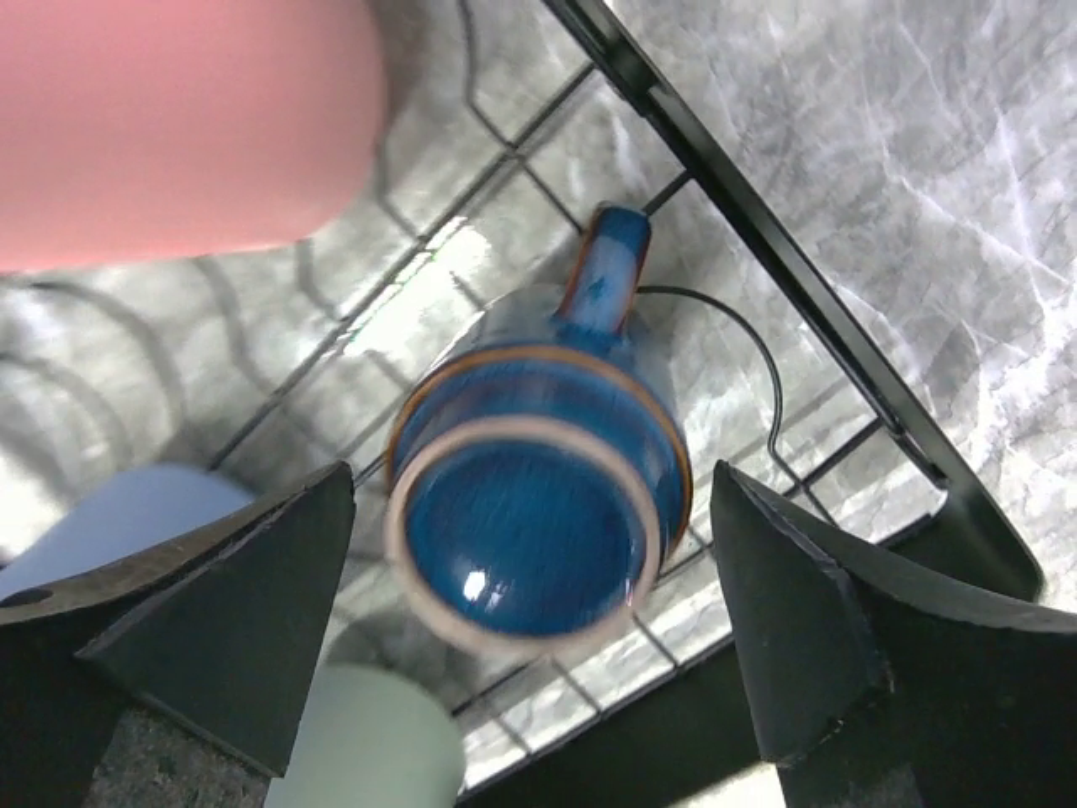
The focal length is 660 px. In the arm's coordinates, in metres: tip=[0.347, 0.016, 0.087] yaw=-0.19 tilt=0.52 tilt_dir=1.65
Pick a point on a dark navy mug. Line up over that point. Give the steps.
Dark navy mug: pixel (535, 514)
Where the gripper would land: (528, 482)
Error right in the picture ≈ 0.008 m
Error up in the picture ≈ 0.010 m (measured in the arm's xy plane; from this camera angle, the point appears below the landing spot)
Picture right, in the arm's axes = (cos(yaw), sin(yaw)) = (cos(-0.19), sin(-0.19)) = (0.982, -0.189)
Picture up, in the arm's axes = (-sin(yaw), cos(yaw)) = (0.189, 0.982)
Move = error right · picture right + error up · picture up = 0.008 · (0.982, -0.189) + 0.010 · (0.189, 0.982) = (0.010, 0.008) m
New position = tip + move = (0.347, 0.016) + (0.010, 0.008) = (0.357, 0.024) m
Length of the move = √(0.010² + 0.008²) = 0.013 m
Lined up to begin with (within 0.02 m)? 0.013 < 0.02, so yes
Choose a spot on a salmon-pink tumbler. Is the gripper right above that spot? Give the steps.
Salmon-pink tumbler: pixel (174, 127)
Where the gripper would land: (528, 482)
Error right in the picture ≈ -0.052 m
Error up in the picture ≈ 0.074 m
Picture right, in the arm's axes = (cos(yaw), sin(yaw)) = (cos(-0.19), sin(-0.19)) = (0.982, -0.189)
Picture up, in the arm's axes = (-sin(yaw), cos(yaw)) = (0.189, 0.982)
Move = error right · picture right + error up · picture up = -0.052 · (0.982, -0.189) + 0.074 · (0.189, 0.982) = (-0.037, 0.082) m
New position = tip + move = (0.347, 0.016) + (-0.037, 0.082) = (0.310, 0.098) m
Length of the move = √((-0.037)² + 0.082²) = 0.090 m
Lined up (within 0.02 m)? 0.090 ≥ 0.02, so no
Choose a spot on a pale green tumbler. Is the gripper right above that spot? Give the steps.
Pale green tumbler: pixel (379, 744)
Where the gripper would land: (528, 482)
Error right in the picture ≈ -0.056 m
Error up in the picture ≈ -0.116 m
Picture right, in the arm's axes = (cos(yaw), sin(yaw)) = (cos(-0.19), sin(-0.19)) = (0.982, -0.189)
Picture up, in the arm's axes = (-sin(yaw), cos(yaw)) = (0.189, 0.982)
Move = error right · picture right + error up · picture up = -0.056 · (0.982, -0.189) + (-0.116) · (0.189, 0.982) = (-0.077, -0.103) m
New position = tip + move = (0.347, 0.016) + (-0.077, -0.103) = (0.270, -0.087) m
Length of the move = √((-0.077)² + (-0.103)²) = 0.129 m
Lined up (within 0.02 m)? 0.129 ≥ 0.02, so no
